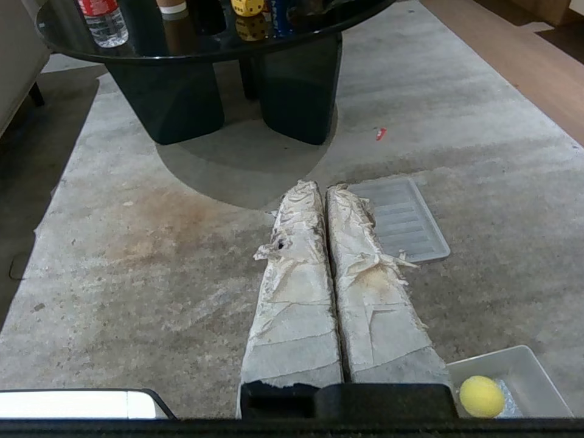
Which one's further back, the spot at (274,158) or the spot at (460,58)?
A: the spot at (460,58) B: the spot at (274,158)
A

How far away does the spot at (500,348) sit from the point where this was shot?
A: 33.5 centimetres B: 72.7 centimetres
B

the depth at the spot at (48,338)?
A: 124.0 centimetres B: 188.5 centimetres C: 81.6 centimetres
C

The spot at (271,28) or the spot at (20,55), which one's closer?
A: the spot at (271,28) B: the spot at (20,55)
A

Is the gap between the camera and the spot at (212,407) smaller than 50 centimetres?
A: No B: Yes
A

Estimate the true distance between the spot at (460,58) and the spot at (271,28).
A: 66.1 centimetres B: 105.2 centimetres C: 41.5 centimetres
B

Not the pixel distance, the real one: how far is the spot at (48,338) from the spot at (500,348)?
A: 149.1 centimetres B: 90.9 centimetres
B

